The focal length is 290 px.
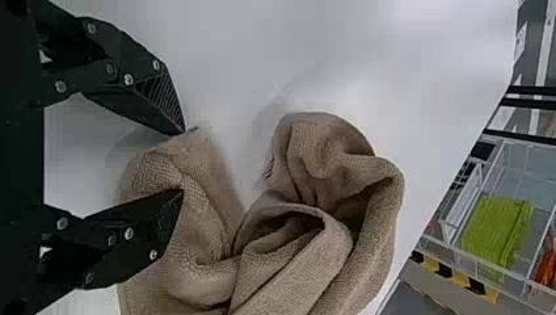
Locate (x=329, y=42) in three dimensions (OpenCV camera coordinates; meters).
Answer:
(0.044, -0.105, 0.261)

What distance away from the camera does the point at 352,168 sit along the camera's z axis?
23.7cm

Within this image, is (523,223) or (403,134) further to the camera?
(523,223)

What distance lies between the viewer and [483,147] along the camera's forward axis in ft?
7.543

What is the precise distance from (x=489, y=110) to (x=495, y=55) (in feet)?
0.421

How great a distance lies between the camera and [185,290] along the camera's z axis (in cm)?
18.5

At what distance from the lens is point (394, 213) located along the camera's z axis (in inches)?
8.93

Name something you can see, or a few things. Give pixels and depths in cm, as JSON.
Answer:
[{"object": "towel", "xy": [295, 256], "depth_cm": 19.1}]

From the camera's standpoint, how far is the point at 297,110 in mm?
253

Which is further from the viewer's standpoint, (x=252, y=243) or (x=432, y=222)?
(x=432, y=222)

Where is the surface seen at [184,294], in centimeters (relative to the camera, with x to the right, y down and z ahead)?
(-6.5, 9.2, 18.7)

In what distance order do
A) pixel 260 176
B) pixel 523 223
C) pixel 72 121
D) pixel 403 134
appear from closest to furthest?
pixel 72 121
pixel 260 176
pixel 403 134
pixel 523 223

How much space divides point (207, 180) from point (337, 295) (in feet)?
0.437

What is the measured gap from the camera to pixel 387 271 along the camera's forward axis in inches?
9.94

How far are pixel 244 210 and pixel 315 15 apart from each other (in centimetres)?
17.8

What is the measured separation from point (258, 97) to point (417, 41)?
0.846 ft

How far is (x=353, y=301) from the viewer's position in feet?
0.747

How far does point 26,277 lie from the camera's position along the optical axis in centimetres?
10.1
